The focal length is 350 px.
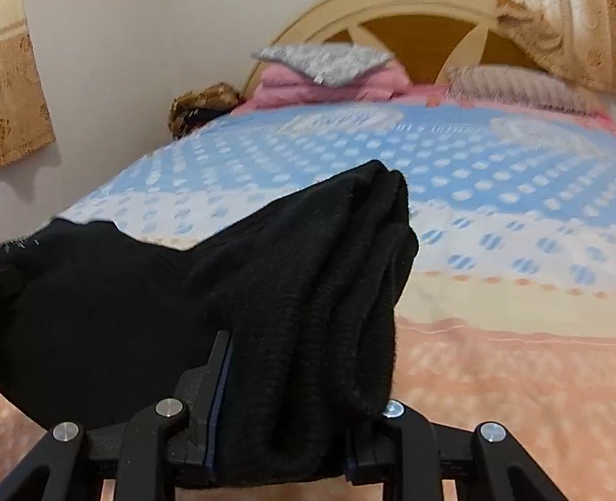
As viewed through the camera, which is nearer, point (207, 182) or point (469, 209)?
point (469, 209)

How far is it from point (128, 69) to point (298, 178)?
1536 millimetres

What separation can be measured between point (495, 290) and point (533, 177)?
320 mm

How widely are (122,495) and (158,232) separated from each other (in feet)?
1.43

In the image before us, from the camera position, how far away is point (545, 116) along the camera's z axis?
858 mm

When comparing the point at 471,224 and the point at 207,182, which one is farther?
the point at 207,182

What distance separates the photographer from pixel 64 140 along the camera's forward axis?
119.1 cm

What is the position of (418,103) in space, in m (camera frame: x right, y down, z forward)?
(0.365, -0.469, 1.015)

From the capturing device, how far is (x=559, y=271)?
0.28 meters

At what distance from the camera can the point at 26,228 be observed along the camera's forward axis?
3.538 ft

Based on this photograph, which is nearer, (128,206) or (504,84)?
(128,206)

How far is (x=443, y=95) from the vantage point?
3.693 feet

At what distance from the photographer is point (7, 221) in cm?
98.2

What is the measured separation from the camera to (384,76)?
1107 millimetres

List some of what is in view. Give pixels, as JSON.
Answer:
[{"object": "pants", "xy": [318, 290]}]

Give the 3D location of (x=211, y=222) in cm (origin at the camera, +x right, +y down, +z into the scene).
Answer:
(-12.6, -3.7, 44.1)

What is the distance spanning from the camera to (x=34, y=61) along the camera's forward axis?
3.010 feet

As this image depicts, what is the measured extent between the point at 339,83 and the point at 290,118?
239 mm
